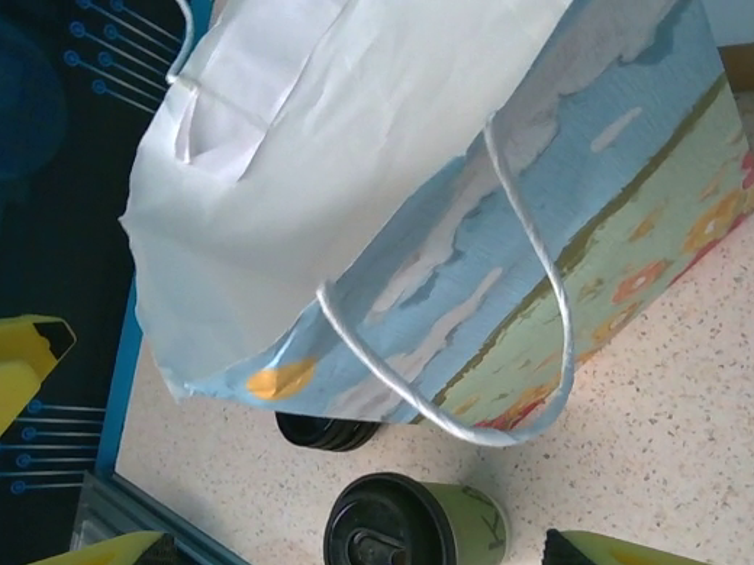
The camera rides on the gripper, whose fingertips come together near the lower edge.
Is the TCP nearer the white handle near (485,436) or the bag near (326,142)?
the white handle
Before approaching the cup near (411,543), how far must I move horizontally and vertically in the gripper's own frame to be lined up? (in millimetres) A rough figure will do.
right 30 mm / down 154 mm
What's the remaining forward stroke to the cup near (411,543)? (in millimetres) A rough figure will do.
about 156 mm
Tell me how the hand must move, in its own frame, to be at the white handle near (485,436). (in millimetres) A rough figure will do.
right 38 mm / down 25 mm / forward 70 mm
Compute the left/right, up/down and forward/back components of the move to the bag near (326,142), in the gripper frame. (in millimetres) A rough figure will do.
left 15 mm / up 37 mm / forward 247 mm
